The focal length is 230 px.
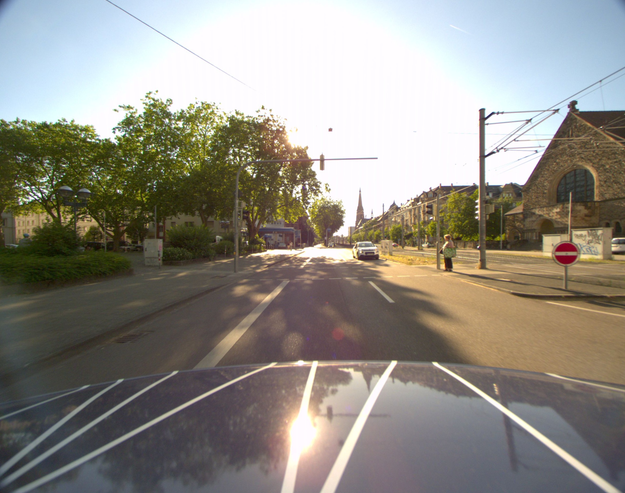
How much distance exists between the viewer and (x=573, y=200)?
1350 inches

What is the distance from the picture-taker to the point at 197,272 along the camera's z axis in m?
12.1

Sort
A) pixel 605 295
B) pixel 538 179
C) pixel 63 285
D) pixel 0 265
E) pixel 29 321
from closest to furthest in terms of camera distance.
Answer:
1. pixel 29 321
2. pixel 605 295
3. pixel 0 265
4. pixel 63 285
5. pixel 538 179

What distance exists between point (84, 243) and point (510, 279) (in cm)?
1637

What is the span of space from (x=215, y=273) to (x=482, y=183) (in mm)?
13555

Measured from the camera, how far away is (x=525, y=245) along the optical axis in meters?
36.8

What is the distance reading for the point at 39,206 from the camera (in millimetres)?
36280

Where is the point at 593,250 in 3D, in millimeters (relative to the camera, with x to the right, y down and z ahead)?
(18780, 296, 15277)

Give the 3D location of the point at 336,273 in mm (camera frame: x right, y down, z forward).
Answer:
(1224, 1378, 11996)

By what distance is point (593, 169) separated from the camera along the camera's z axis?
31090mm

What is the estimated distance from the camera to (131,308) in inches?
223

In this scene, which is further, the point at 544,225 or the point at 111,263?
the point at 544,225

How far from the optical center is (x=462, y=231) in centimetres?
4981

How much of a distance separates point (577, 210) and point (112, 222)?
71544 mm

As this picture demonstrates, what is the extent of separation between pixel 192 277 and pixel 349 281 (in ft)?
23.1

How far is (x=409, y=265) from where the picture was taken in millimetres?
14074

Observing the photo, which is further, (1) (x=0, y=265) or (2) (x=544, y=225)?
(2) (x=544, y=225)

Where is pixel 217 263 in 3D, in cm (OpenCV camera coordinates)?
(-685, 122, 1694)

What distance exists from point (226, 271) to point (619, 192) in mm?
46440

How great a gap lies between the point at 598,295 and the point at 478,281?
2734 millimetres

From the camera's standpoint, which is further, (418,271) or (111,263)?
(418,271)

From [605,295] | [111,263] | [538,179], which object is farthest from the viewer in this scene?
[538,179]

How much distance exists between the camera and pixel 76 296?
6.81 metres
